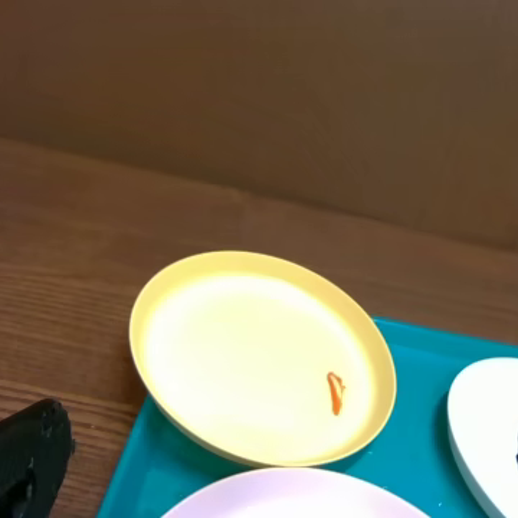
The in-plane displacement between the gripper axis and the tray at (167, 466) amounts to 70 mm to the left and 144 mm down.
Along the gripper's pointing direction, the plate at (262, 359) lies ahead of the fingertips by 199 mm.
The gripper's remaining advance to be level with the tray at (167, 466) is 110 mm.
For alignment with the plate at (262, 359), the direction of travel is left.
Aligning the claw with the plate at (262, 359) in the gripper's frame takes 23 mm to the left and 138 mm down.
